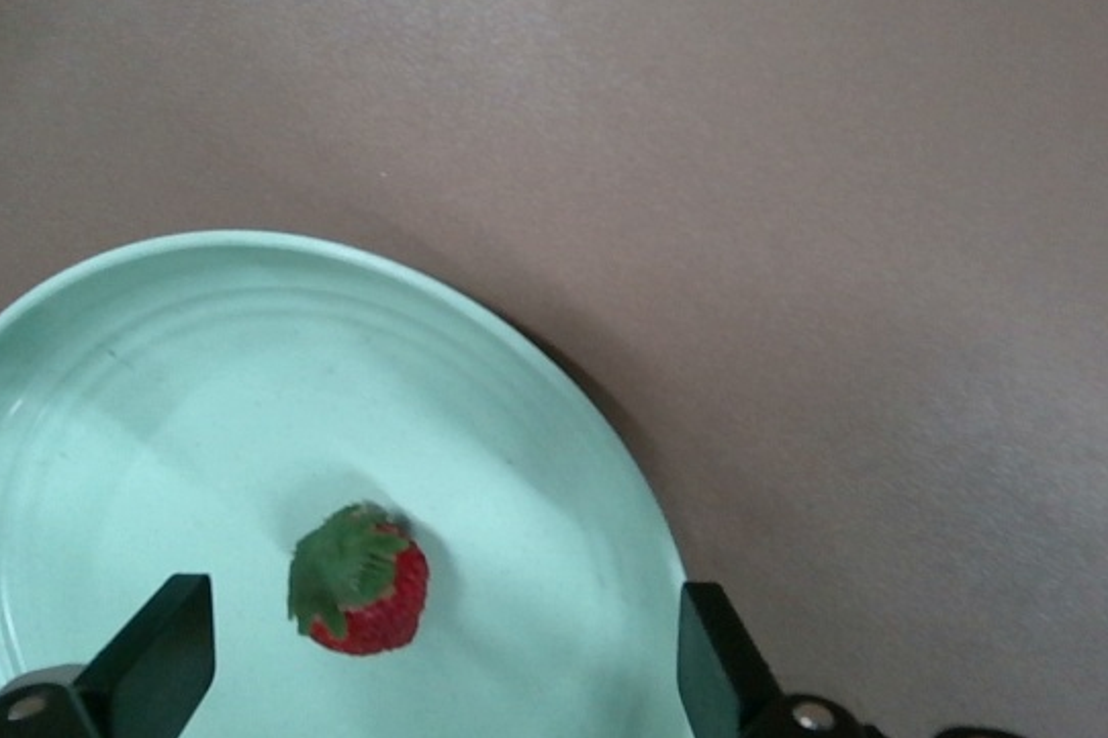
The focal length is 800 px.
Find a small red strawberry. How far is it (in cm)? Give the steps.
Position in the image: (356, 597)
Edges: (344, 650), (373, 506)
Apparent size = sqrt((373 - 344)^2 + (650 - 506)^2) = 147 px
Actual size: about 3.3 cm
Distance = focal length * actual size / apparent size = 800 * 3.3 / 147 = 18.0 cm
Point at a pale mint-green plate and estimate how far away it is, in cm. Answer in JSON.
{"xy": [189, 397], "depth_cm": 20.0}
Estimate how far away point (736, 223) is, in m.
0.177
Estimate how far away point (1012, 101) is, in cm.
16.4
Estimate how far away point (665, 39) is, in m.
0.173
